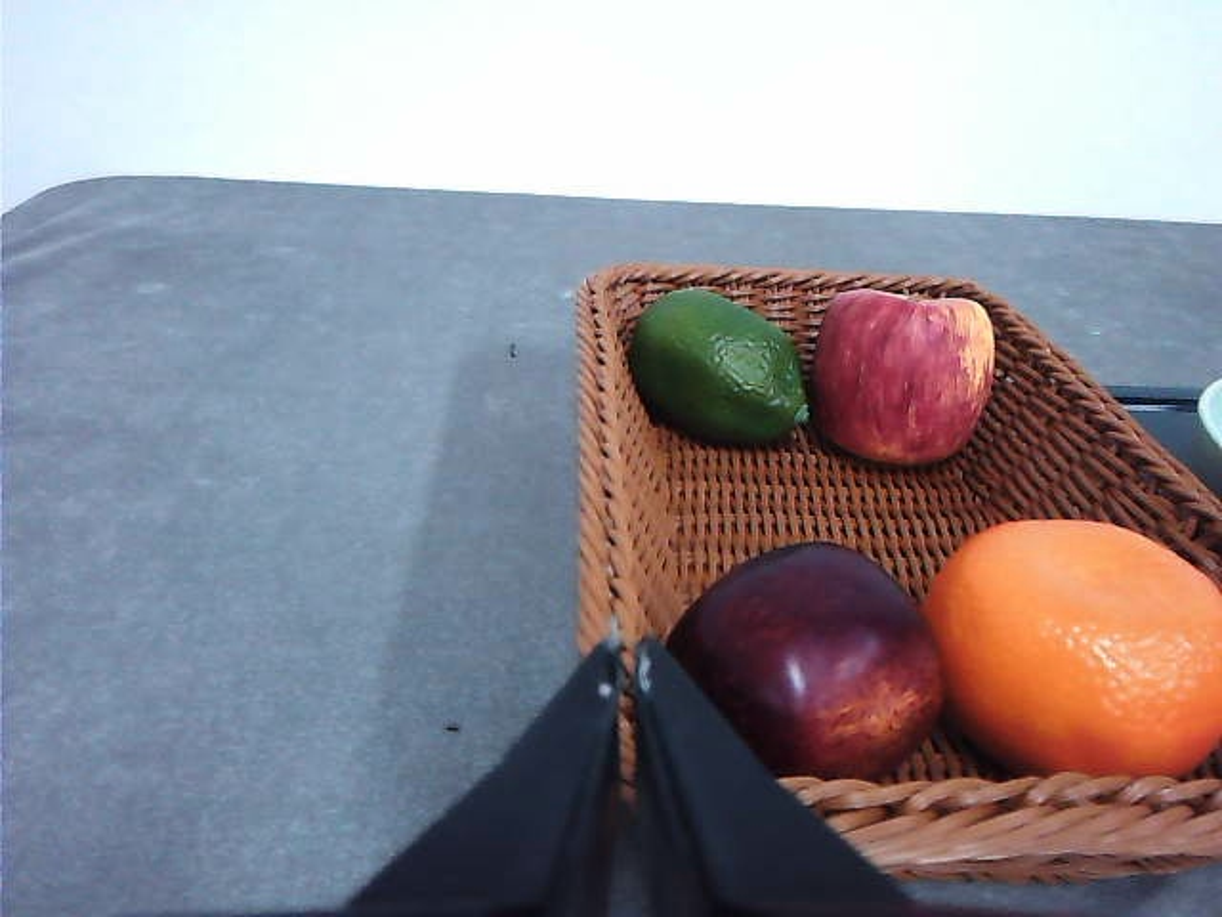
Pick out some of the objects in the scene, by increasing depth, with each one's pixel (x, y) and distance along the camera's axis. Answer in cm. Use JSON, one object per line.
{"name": "red apple", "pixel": [814, 654], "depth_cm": 19.7}
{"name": "orange fruit", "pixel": [1064, 644], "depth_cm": 20.8}
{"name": "brown wicker basket", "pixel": [665, 514], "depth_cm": 32.3}
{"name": "red apple", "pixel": [896, 379], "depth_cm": 33.1}
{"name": "green avocado", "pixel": [707, 365], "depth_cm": 34.9}

